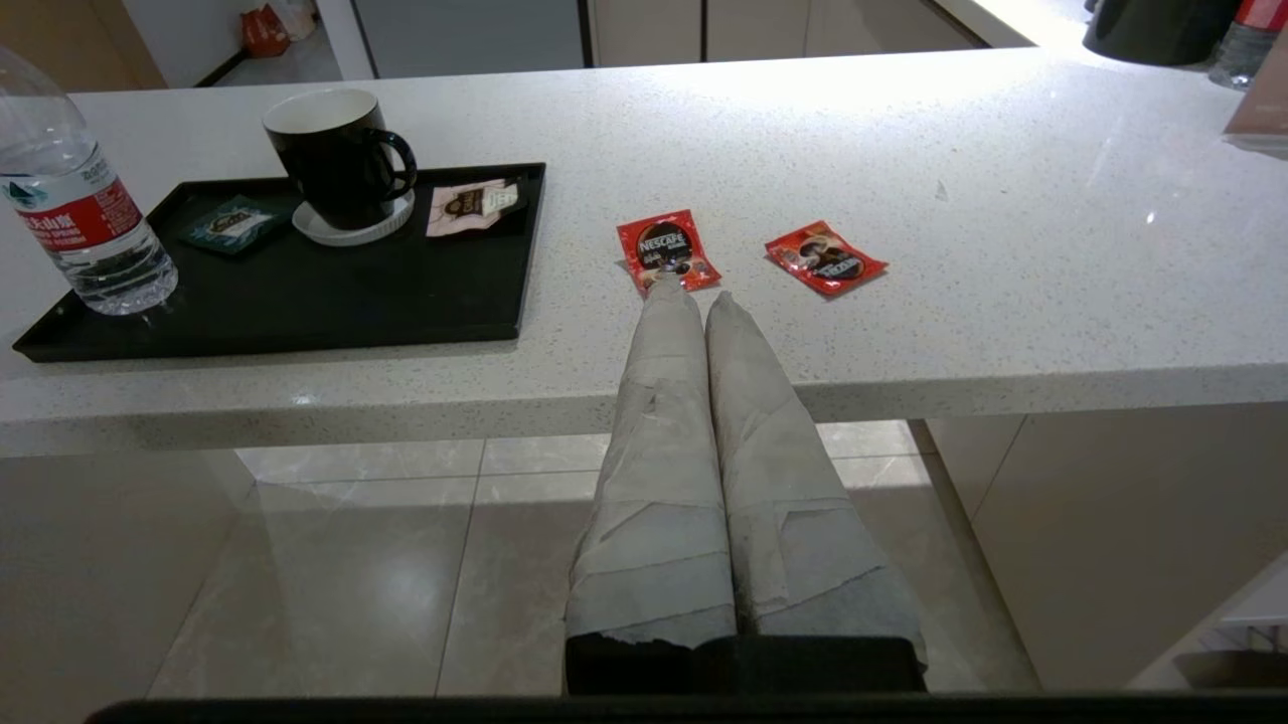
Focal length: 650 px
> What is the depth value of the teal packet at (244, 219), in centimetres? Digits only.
58.1
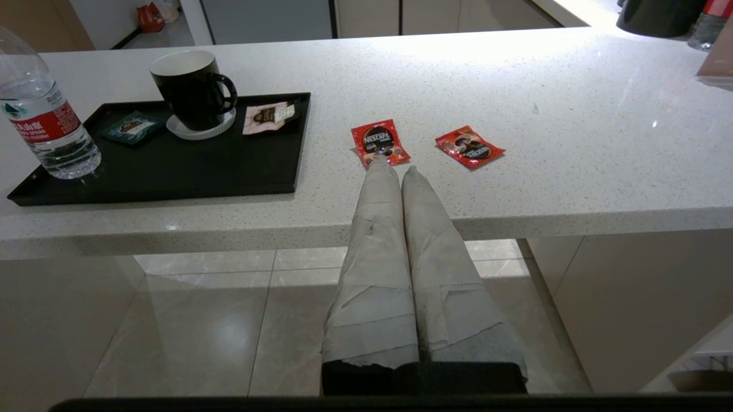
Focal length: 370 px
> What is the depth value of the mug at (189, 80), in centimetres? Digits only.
50.5
